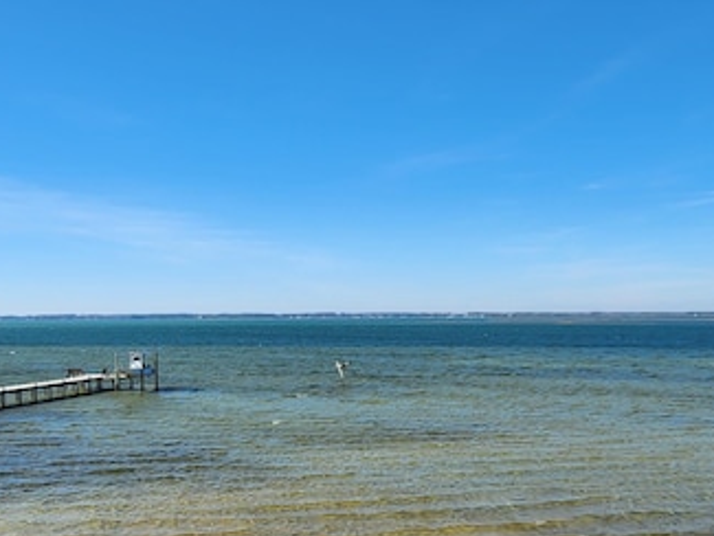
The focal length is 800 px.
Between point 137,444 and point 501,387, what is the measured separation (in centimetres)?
2656

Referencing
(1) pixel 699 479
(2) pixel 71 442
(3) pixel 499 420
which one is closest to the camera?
(1) pixel 699 479

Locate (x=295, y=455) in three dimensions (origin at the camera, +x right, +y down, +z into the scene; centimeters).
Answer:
(-185, 561, 2371)

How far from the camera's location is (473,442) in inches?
1038

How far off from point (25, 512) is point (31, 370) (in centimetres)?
5423

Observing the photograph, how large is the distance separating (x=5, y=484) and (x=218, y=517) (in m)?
7.40

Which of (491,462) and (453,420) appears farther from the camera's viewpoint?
(453,420)

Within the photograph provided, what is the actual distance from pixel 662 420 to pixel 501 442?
31.7ft

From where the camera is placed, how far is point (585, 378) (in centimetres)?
5386

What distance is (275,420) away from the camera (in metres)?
32.6

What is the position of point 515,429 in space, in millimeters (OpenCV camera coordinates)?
(5760, 5913, 29418)

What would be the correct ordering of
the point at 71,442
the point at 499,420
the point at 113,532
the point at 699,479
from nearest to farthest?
the point at 113,532
the point at 699,479
the point at 71,442
the point at 499,420

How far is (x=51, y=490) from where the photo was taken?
18874 mm

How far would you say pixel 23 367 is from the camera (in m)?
69.4

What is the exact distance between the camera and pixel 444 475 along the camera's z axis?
20.5 metres

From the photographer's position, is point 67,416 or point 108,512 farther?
point 67,416

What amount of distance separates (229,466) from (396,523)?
7.71 metres

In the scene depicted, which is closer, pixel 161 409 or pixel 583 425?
pixel 583 425

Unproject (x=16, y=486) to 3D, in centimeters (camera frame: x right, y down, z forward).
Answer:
(-851, 545, 1951)

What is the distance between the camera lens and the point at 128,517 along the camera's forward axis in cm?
1585

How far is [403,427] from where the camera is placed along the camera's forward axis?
30732 millimetres

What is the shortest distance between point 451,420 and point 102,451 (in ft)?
46.2

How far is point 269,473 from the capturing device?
20739 millimetres
